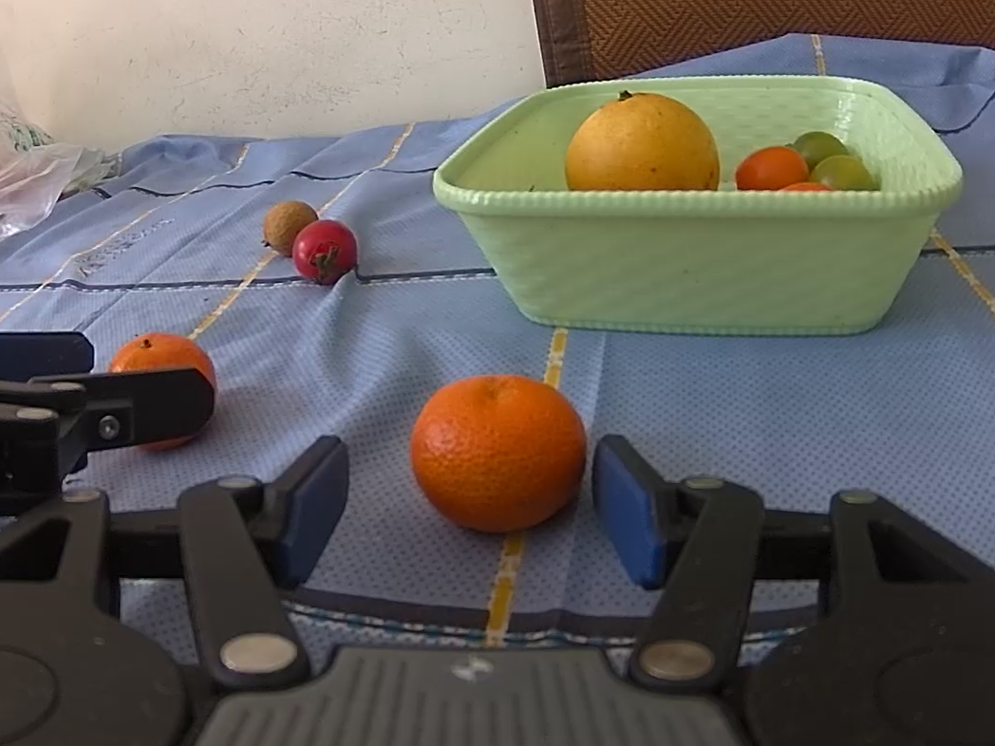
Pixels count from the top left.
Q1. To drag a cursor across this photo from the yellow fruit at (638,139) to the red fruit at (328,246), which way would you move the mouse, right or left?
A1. Left.

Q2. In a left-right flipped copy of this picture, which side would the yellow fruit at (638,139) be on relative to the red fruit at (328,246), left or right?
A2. Left.

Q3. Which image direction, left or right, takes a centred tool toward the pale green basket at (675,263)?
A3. Right.

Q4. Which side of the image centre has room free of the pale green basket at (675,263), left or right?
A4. Left.

